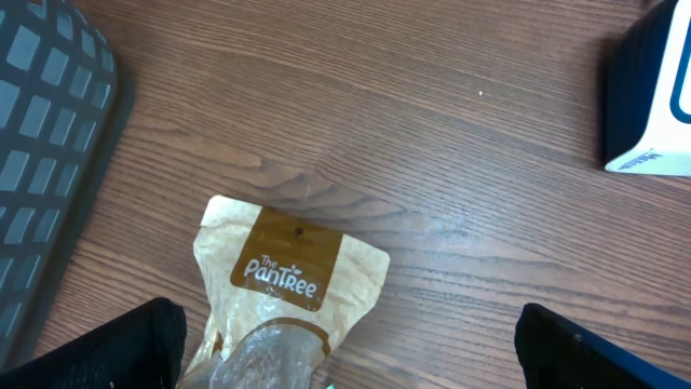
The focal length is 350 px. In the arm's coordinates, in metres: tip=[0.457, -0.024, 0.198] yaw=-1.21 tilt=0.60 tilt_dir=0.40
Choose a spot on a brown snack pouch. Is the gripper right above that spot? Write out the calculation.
Brown snack pouch: pixel (287, 275)
Spot straight below the gripper: (351, 273)
Error right in the image ≈ -0.046 m
Error up in the image ≈ 0.000 m
Image right, in the arm's axes = (cos(yaw), sin(yaw)) = (cos(-1.21), sin(-1.21)) = (0.353, -0.936)
Image up, in the arm's axes = (-sin(yaw), cos(yaw)) = (0.936, 0.353)
Move = error right × image right + error up × image up = -0.046 × (0.353, -0.936) + 0.000 × (0.936, 0.353) = (-0.016, 0.043) m
Target = tip + move = (0.457, -0.024) + (-0.016, 0.043) = (0.441, 0.019) m
Distance to move = √((-0.016)² + 0.043²) = 0.046 m
Lined up (within 0.02 m)? 0.046 ≥ 0.02, so no
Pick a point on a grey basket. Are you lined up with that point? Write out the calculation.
Grey basket: pixel (44, 162)
Spot straight below the gripper: (351, 273)
Error right in the image ≈ -0.207 m
Error up in the image ≈ 0.074 m
Image right, in the arm's axes = (cos(yaw), sin(yaw)) = (cos(-1.21), sin(-1.21)) = (0.353, -0.936)
Image up, in the arm's axes = (-sin(yaw), cos(yaw)) = (0.936, 0.353)
Move = error right × image right + error up × image up = -0.207 × (0.353, -0.936) + 0.074 × (0.936, 0.353) = (-0.004, 0.220) m
Target = tip + move = (0.457, -0.024) + (-0.004, 0.220) = (0.453, 0.196) m
Distance to move = √((-0.004)² + 0.220²) = 0.220 m
Lined up (within 0.02 m)? 0.220 ≥ 0.02, so no
